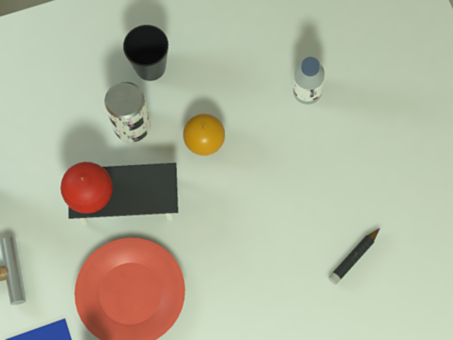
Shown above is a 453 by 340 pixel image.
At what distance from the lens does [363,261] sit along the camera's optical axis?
1802 mm

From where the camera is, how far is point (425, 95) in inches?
74.47

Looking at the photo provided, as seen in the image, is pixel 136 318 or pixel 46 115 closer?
pixel 136 318

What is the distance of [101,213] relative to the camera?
5.821 feet

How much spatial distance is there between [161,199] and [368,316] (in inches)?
15.35

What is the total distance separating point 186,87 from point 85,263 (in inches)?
14.15

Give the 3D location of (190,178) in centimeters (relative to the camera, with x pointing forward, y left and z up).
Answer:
(185.5, 6.1, -1.4)

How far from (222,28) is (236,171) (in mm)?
272

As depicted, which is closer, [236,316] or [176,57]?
[236,316]

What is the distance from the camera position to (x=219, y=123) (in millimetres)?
1826

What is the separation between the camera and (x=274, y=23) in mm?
1942

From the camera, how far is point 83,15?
6.417 ft

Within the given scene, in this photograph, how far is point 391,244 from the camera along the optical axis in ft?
5.94

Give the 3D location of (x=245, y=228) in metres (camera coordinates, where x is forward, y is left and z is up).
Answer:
(1.824, -0.033, -0.099)

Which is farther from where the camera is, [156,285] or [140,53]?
[140,53]

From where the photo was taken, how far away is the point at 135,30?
1.85m

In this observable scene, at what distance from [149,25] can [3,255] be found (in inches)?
18.05
